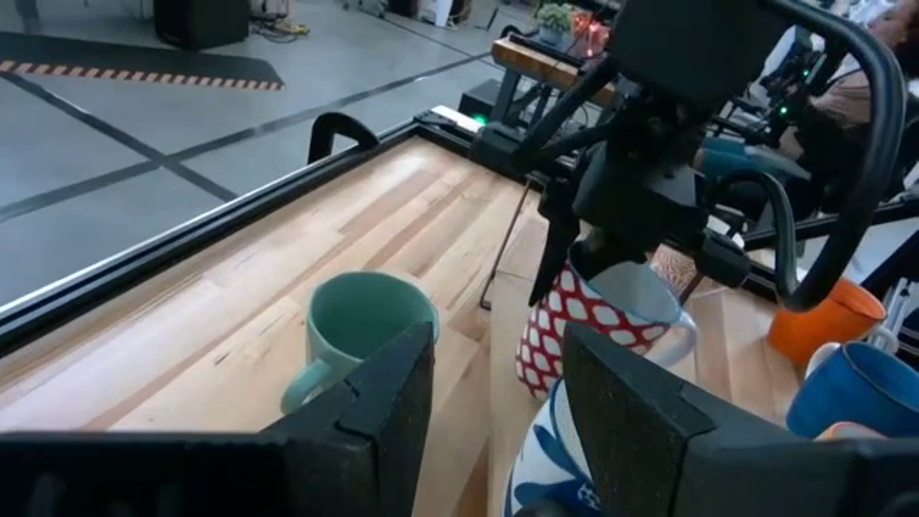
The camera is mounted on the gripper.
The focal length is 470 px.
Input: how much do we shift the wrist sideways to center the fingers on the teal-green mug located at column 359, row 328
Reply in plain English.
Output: Just about 9.2 centimeters to the left.
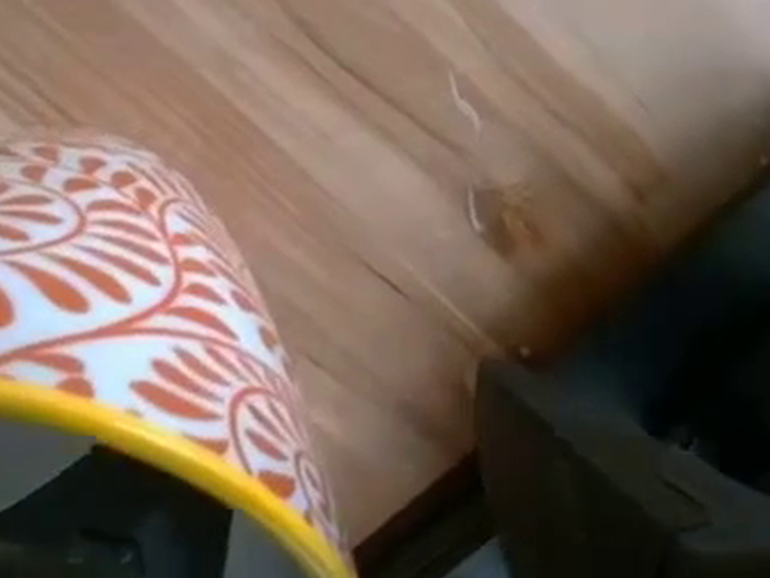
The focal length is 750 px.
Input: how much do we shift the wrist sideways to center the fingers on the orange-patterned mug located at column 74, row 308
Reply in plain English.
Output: Just about 3.0 centimeters to the left.
